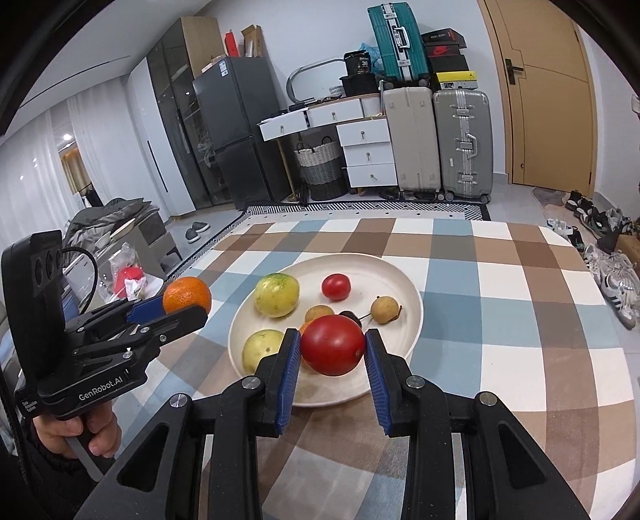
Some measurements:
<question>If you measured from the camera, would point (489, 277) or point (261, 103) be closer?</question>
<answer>Point (489, 277)</answer>
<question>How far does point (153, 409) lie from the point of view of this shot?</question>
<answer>0.20m</answer>
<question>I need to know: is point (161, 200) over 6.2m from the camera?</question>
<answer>No</answer>
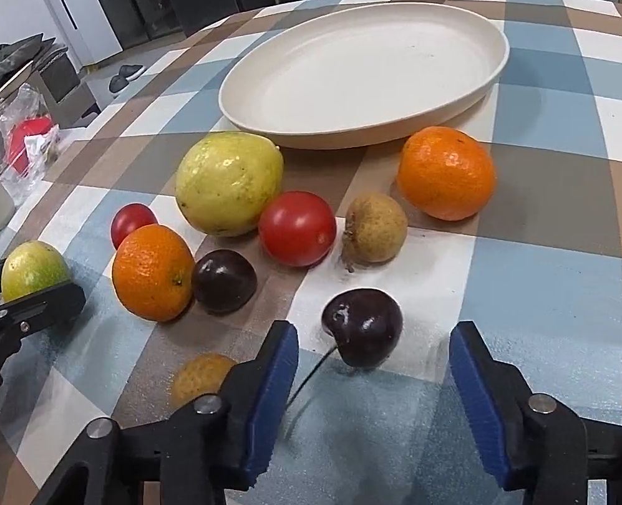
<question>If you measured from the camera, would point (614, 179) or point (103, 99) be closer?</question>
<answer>Point (614, 179)</answer>
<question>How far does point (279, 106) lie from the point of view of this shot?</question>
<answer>0.25m</answer>
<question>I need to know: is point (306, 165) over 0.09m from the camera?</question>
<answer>Yes</answer>
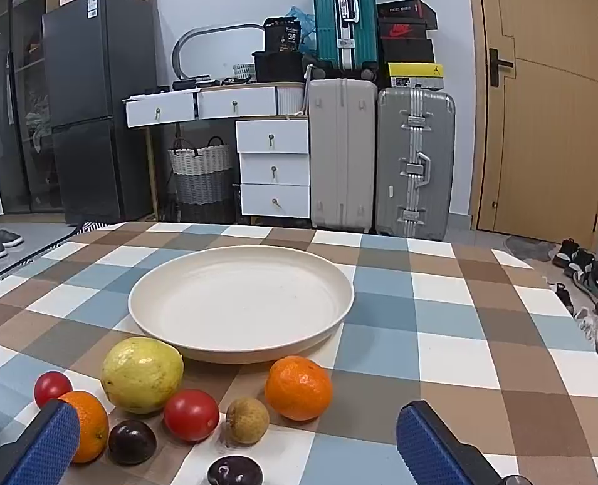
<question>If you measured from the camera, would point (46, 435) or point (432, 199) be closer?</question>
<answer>Point (46, 435)</answer>
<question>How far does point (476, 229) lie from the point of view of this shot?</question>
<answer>2.12m</answer>
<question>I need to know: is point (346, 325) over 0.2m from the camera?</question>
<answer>Yes</answer>
